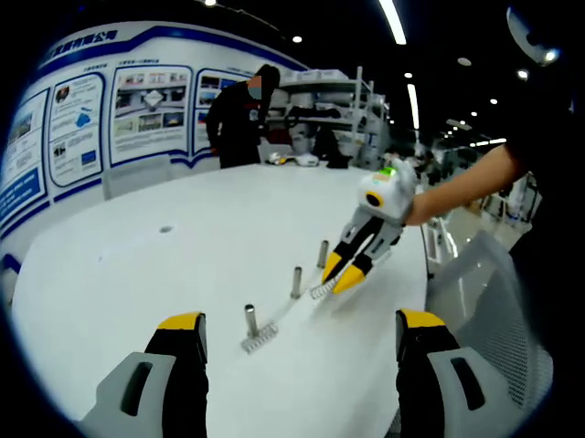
Prompt: When you look at this photo, can you tell me which of the two, the point at (375, 121) or the point at (331, 86), is positioned farther away from the camera that took it?
Response: the point at (375, 121)

Prompt: Which one is farther, camera-wise: the point at (236, 256) or the point at (170, 132)?
Response: the point at (170, 132)

Prompt: How far is the point at (419, 203) from where the picture was taken? Answer in metres.
Response: approx. 0.26 m

Prompt: How far is the point at (236, 256) from the point at (170, 132)? Answer in metres.
Response: approx. 2.08 m

